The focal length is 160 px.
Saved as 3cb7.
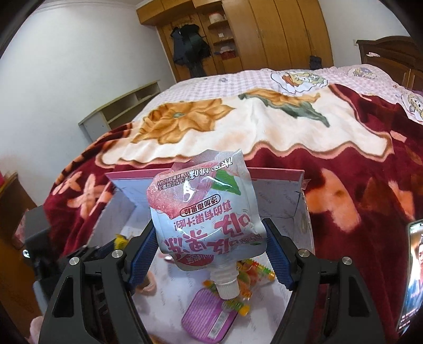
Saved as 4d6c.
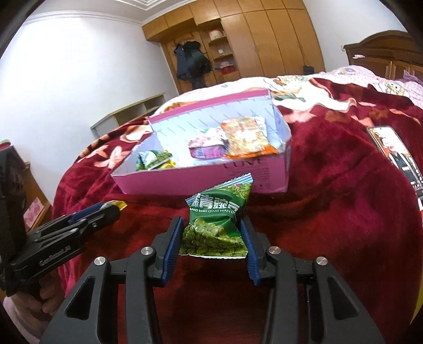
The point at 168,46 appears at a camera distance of 2620 millimeters.
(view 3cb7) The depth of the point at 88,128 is 1196 millimeters.
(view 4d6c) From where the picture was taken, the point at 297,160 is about 200 millimeters away.
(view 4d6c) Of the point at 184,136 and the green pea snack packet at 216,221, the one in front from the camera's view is the green pea snack packet at 216,221.
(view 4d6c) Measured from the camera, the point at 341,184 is 126 millimeters away.
